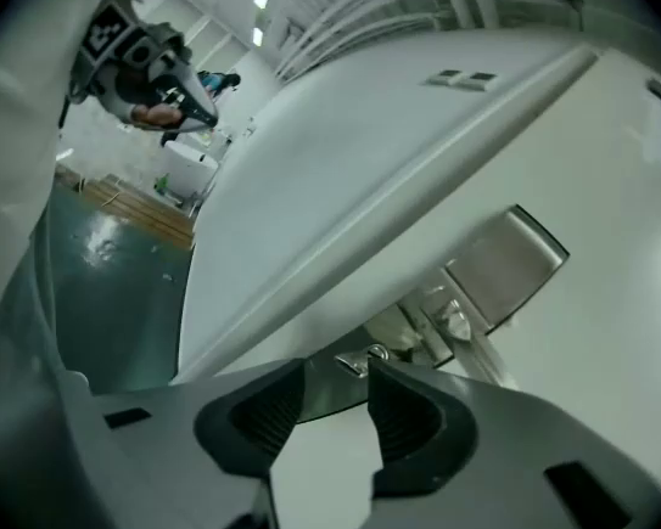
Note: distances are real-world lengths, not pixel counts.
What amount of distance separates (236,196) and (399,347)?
3.641 feet

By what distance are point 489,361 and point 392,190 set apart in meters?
0.272

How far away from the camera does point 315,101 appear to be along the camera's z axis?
95.4cm

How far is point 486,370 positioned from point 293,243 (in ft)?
1.328

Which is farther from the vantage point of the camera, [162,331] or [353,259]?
[162,331]

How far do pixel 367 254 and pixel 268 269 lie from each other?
27.4 centimetres

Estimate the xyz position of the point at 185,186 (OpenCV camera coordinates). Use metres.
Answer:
(-1.884, -1.031, 1.955)

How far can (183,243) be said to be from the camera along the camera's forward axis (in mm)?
1263

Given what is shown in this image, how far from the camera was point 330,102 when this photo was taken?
0.779 m

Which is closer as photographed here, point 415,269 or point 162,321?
point 415,269

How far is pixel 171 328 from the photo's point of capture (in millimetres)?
755

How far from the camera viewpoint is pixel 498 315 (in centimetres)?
12.3

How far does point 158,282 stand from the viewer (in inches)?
33.91

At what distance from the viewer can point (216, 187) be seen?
1778 mm

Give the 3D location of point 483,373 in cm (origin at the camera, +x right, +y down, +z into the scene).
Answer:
(13.5, 9.5, 11.9)

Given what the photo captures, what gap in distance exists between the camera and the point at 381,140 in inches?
15.52
